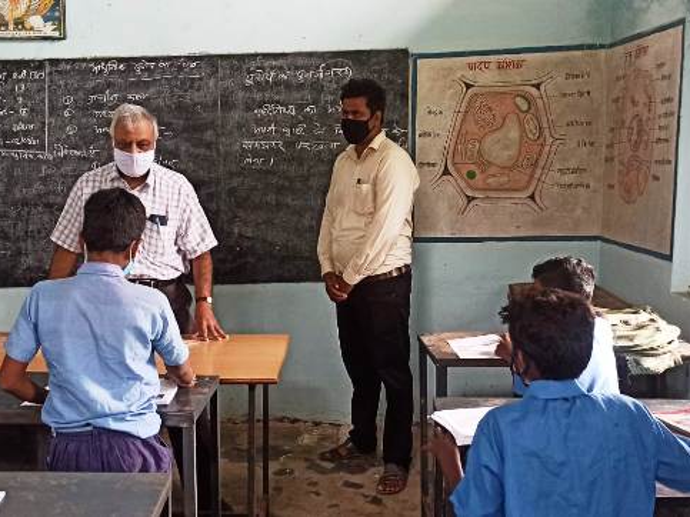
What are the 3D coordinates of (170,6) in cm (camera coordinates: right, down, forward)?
(-89, -130, 437)

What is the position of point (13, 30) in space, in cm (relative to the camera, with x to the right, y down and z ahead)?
(-171, -118, 434)

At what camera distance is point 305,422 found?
15.3 ft

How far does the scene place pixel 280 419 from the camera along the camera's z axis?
4.67 metres

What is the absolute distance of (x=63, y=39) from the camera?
437 cm

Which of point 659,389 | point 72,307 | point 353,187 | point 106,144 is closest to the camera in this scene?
point 72,307

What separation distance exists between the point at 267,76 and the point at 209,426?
208 centimetres

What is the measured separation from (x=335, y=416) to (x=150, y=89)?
1993mm

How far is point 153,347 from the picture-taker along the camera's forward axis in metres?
2.22

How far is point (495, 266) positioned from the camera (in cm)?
457

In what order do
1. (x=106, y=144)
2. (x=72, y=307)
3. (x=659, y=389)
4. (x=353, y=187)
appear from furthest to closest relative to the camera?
(x=106, y=144) > (x=353, y=187) > (x=659, y=389) > (x=72, y=307)

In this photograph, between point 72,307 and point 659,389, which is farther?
point 659,389

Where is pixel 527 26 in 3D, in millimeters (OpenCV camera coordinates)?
(906, -1157, 4394)

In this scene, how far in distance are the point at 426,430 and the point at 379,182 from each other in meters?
1.10

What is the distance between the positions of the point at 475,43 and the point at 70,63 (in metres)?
2.07

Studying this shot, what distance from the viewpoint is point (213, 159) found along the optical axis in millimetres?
4446

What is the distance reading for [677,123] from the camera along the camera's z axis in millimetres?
3537

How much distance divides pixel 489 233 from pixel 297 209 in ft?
3.26

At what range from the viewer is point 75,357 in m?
2.08

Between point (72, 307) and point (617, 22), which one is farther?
point (617, 22)

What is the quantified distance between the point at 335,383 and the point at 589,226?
5.07 feet

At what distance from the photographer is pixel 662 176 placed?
369 cm
